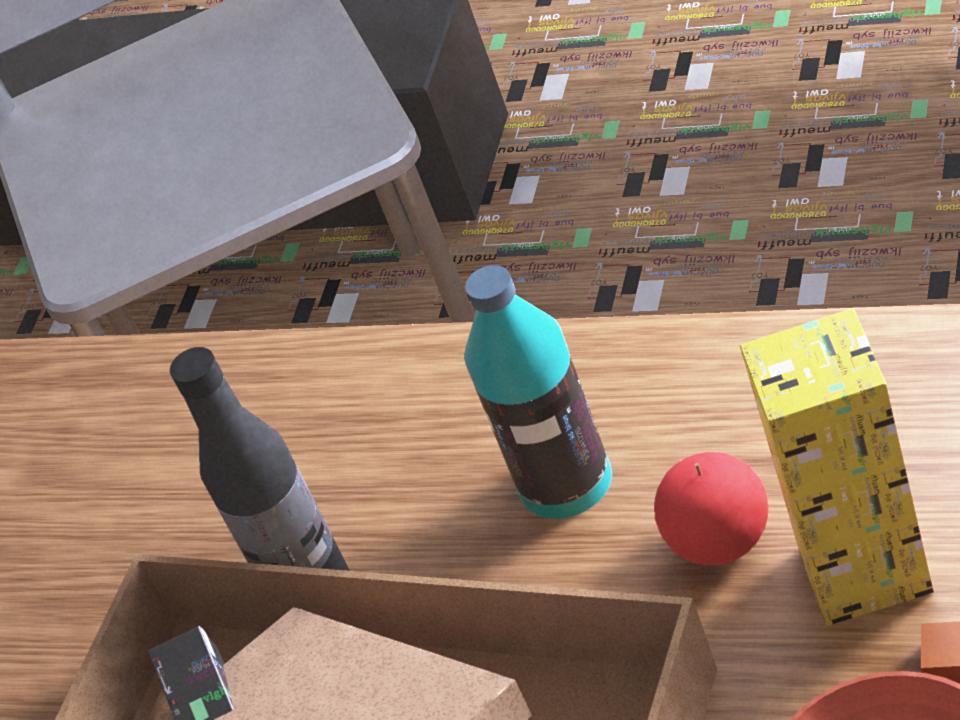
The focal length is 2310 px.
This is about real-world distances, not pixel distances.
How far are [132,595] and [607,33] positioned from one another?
6.077 ft

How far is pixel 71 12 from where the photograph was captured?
2.676m

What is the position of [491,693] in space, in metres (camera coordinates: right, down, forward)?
(0.007, 0.194, 1.342)

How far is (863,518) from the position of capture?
140.7cm

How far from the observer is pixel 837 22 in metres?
3.140

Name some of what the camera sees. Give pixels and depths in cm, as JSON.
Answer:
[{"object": "box", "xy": [839, 465], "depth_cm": 137.1}]

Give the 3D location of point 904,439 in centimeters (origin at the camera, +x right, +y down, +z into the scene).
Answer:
(28.7, 5.4, 156.1)

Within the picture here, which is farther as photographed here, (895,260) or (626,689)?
(895,260)

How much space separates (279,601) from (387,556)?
9.4 centimetres

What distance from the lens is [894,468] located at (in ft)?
4.532

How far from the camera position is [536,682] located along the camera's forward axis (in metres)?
1.503

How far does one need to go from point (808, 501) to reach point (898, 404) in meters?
0.222

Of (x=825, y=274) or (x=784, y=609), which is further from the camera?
(x=825, y=274)

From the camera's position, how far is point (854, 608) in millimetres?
1464

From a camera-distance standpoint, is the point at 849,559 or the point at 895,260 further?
the point at 895,260

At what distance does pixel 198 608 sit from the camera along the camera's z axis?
1.601 m

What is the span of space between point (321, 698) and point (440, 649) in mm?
153

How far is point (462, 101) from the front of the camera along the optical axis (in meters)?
3.027
